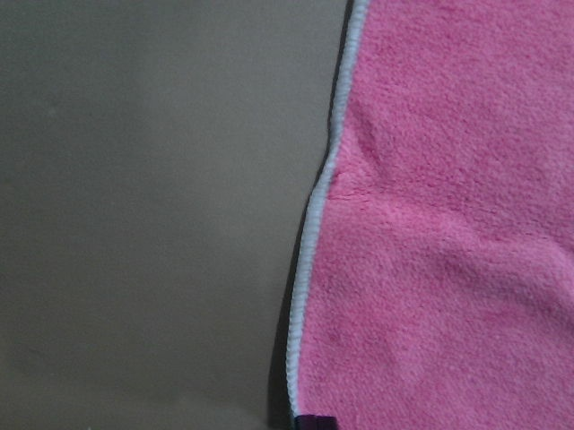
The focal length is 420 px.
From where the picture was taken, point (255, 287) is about 0.17m away.
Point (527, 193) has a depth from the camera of 0.18m.
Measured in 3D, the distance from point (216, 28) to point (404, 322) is 0.14m.
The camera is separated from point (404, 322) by 0.17m.
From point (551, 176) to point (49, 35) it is 0.22m.
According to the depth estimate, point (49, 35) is 0.16m from the camera.
